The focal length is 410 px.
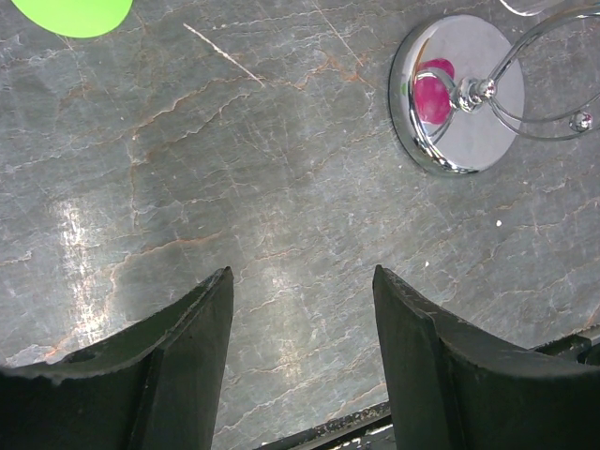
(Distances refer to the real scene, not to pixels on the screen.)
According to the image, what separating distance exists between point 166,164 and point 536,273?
40.0cm

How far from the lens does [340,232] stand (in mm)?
346

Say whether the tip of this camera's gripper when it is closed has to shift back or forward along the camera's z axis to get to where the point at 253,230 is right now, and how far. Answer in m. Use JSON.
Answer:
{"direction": "forward", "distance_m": 0.168}

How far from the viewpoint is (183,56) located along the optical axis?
28.7 centimetres

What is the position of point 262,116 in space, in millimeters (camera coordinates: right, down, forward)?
(-28, -83, 312)

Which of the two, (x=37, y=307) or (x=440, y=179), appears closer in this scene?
(x=37, y=307)

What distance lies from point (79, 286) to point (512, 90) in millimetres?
417

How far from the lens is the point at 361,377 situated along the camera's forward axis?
14.44 inches

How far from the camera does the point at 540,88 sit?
16.44 inches

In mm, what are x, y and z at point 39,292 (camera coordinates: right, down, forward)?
(-170, 44, 267)

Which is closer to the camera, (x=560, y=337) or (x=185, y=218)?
(x=185, y=218)

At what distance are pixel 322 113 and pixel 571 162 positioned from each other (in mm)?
310

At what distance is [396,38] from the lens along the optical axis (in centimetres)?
34.9

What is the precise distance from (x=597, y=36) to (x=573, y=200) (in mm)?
186

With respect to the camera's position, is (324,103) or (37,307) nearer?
(37,307)

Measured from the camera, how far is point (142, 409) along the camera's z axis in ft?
0.22

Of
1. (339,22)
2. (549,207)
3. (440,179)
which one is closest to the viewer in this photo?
(339,22)

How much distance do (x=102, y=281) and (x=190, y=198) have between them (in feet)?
0.27

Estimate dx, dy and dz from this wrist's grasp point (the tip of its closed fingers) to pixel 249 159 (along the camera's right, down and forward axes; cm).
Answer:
(-4.0, -6.9, 16.2)

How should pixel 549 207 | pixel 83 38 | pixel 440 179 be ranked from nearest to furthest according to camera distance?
pixel 83 38 → pixel 440 179 → pixel 549 207

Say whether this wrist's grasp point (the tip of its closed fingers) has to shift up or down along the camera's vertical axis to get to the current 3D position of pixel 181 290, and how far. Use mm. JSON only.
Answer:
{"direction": "down", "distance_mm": 29}

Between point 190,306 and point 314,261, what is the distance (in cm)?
23.7

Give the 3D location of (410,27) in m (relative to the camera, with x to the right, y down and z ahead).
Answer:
(0.097, -0.173, 0.353)

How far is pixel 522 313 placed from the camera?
0.44 meters

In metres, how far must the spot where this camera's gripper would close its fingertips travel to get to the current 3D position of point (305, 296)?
0.19

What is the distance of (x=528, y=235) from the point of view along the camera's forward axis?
431mm

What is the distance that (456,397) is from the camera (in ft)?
0.22
